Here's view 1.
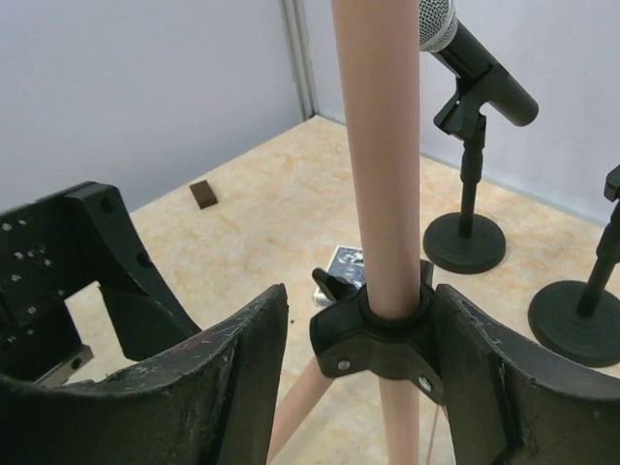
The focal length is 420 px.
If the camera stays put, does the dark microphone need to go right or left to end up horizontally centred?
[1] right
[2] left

2

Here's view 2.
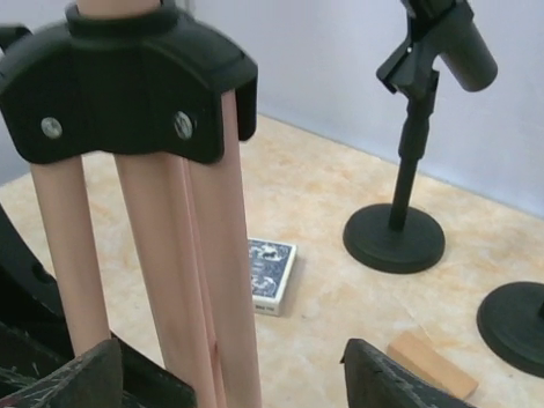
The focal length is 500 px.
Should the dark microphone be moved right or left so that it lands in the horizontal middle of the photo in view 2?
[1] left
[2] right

1

